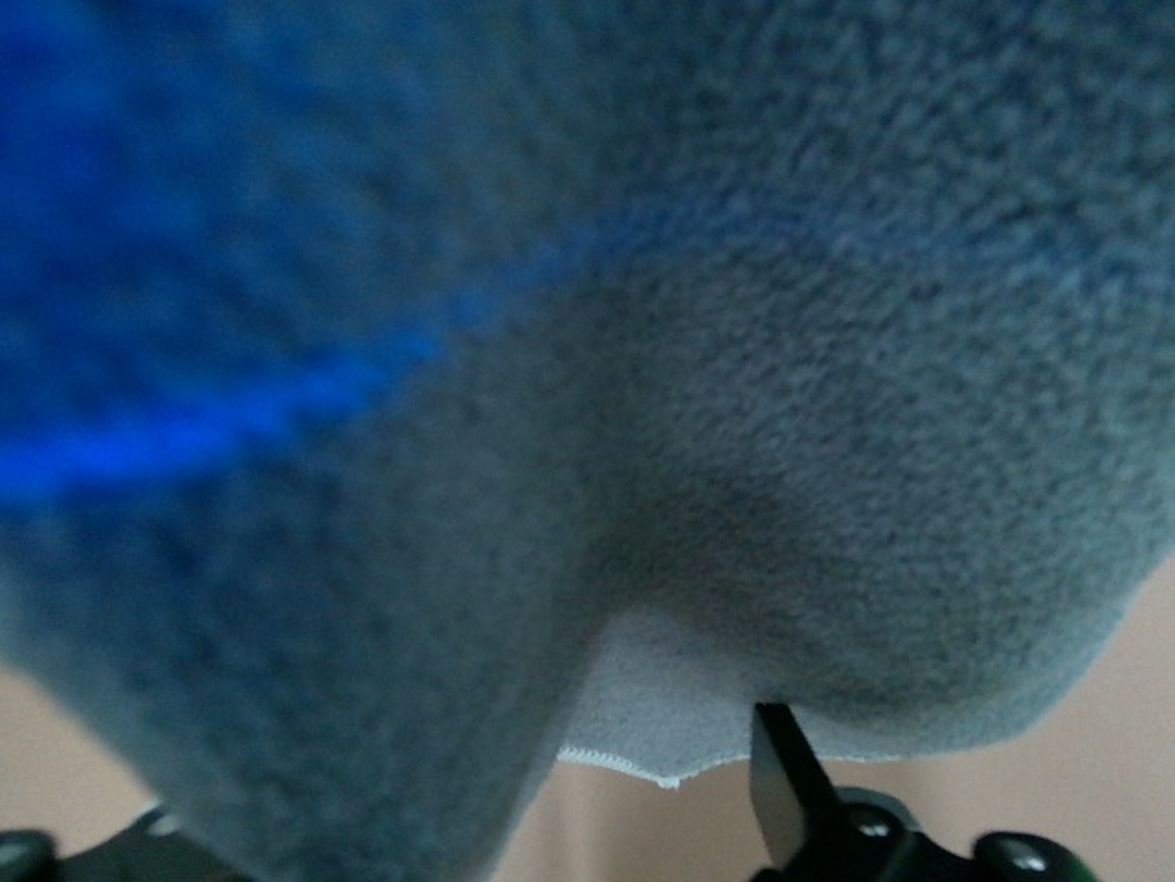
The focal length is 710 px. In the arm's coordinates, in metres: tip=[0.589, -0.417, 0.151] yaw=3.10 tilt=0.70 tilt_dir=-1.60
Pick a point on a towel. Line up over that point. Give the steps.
Towel: pixel (516, 384)
Going straight down, the gripper lands at: (548, 718)
Gap right in the picture ≈ 0.004 m
Gap up in the picture ≈ 0.016 m
Picture right, in the arm's axes = (cos(yaw), sin(yaw)) = (cos(3.10), sin(3.10)) = (-0.999, 0.042)
Picture up, in the arm's axes = (-sin(yaw), cos(yaw)) = (-0.042, -0.999)
Move = gap right × picture right + gap up × picture up = 0.004 × (-0.999, 0.042) + 0.016 × (-0.042, -0.999) = (-0.005, -0.016) m
New position = tip + move = (0.589, -0.417) + (-0.005, -0.016) = (0.584, -0.433) m
Length of the move = √((-0.005)² + (-0.016)²) = 0.017 m
Lined up already (within 0.02 m)? 0.017 < 0.02, so yes
